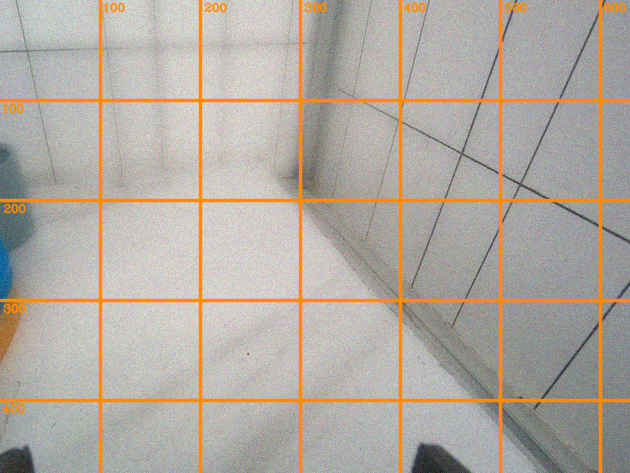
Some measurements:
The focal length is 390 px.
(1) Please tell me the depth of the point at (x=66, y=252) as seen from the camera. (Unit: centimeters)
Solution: The camera is 30.9 cm from the point at (x=66, y=252).
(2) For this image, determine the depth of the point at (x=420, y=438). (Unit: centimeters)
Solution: Somewhere near 24.6 cm.
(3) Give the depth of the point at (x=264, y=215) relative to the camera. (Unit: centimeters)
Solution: 42.7 cm from the camera.
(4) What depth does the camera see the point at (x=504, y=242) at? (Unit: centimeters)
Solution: 31.7 cm from the camera.
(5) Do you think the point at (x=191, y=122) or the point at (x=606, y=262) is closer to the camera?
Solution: That's the point at (x=606, y=262).
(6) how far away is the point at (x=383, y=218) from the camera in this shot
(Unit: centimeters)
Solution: The point at (x=383, y=218) sits about 43.0 cm away.
